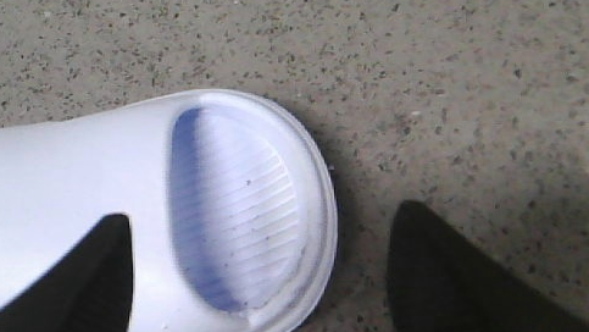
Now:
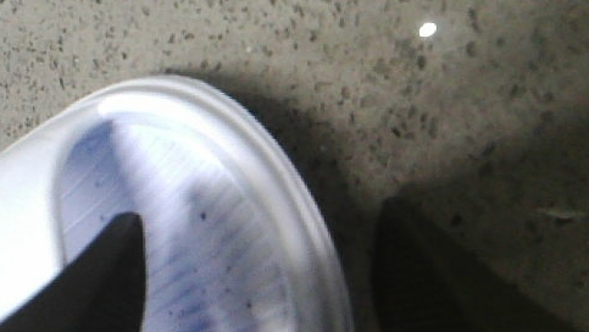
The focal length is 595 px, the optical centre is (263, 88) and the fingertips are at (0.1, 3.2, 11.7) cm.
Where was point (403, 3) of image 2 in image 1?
[405, 94]
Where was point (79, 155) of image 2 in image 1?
[180, 122]
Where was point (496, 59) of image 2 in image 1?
[451, 139]
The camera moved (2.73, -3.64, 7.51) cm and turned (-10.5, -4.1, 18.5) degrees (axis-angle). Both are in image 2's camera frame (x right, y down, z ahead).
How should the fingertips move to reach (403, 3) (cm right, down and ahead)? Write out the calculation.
In image 1: (405, 94)
Lens distortion: small
With the camera's turn undone = (405, 94) rotated by (10.5, 4.1, -18.5) degrees = (430, -70)
Shift in y = -70 - 3 = -73 px
Pixels from centre = -70 - 88 = -158 px
Depth = (focal length * move down - pixels from centre * move ahead) / shift = (595 * (-3.64) - (-158) * 7.51) / (-73) = (-2165.8 - (-1186.58)) / (-73) = -979.22 / (-73) = 13.4 cm
Right of the camera = (x - centre x) * depth / focal length = (403 - 263) * 13.4 / 595 = 3.2 cm
Down from the camera = (y - centre y) * depth / focal length = (3 - 88) * 13.4 / 595 = -1.9 cm
Offset = (right, down, depth) - fingertips = (3.2, -1.9, 13.4) - (0.1, 3.2, 11.7) = (3.1, -5.1, 1.7) cm
If I closed now, would that point be between the fingertips? no
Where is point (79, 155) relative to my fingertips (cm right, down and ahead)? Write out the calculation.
In image 1: (180, 122)
Lens distortion: small
With the camera's turn undone = (180, 122) rotated by (10.5, 4.1, -18.5) degrees = (220, 32)
Shift in x = 220 - 79 = 141 px
Pixels from centre = 220 - 263 = -43 px
Depth = (focal length * move right - pixels from centre * move ahead) / shift = (595 * 2.73 - (-43) * 7.51) / 141 = (1624.35 - (-322.93)) / 141 = 1947.28 / 141 = 13.8 cm
Right of the camera = (x - centre x) * depth / focal length = (79 - 263) * 13.8 / 595 = -4.3 cm
Down from the camera = (y - centre y) * depth / focal length = (155 - 88) * 13.8 / 595 = 1.6 cm
Offset = (right, down, depth) - fingertips = (-4.3, 1.6, 13.8) - (0.1, 3.2, 11.7) = (-4.4, -1.6, 2.1) cm
If I closed now, would that point be between the fingertips? no
